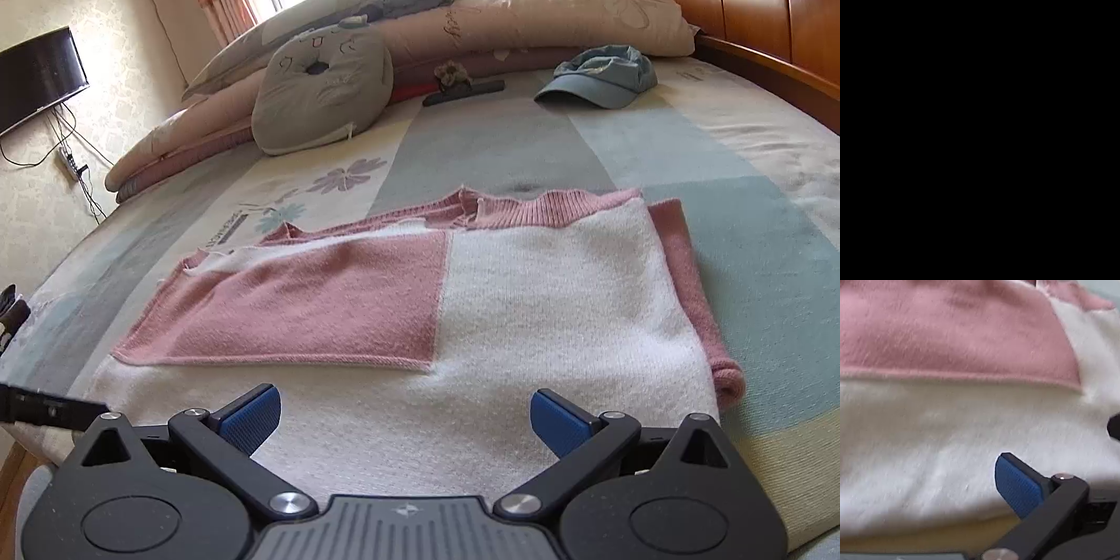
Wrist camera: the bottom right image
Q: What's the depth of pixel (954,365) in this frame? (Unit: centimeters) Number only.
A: 23.2
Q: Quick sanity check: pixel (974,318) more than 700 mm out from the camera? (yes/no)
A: no
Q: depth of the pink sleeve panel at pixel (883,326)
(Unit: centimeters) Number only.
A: 21.0
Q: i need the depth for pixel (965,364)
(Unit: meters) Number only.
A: 0.238
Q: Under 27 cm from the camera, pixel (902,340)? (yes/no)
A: yes
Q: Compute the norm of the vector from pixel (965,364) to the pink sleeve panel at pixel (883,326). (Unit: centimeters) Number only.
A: 6.2
